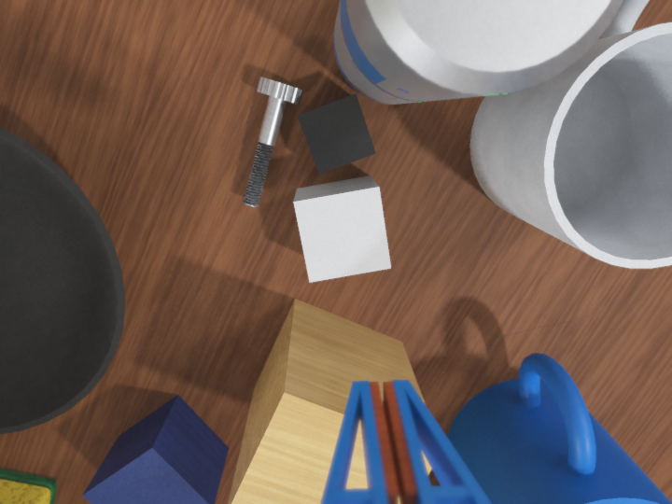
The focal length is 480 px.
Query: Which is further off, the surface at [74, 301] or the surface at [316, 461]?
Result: the surface at [74, 301]
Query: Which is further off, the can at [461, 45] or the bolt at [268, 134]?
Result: the bolt
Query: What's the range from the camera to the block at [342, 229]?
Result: approx. 20.0 centimeters
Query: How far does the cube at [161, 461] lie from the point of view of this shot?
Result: approx. 21.9 centimeters
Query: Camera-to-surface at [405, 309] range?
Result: approx. 24.9 centimeters
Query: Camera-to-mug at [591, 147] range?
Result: approx. 22.6 centimeters
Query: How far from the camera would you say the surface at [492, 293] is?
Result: approx. 24.9 centimeters
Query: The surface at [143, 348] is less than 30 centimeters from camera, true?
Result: yes
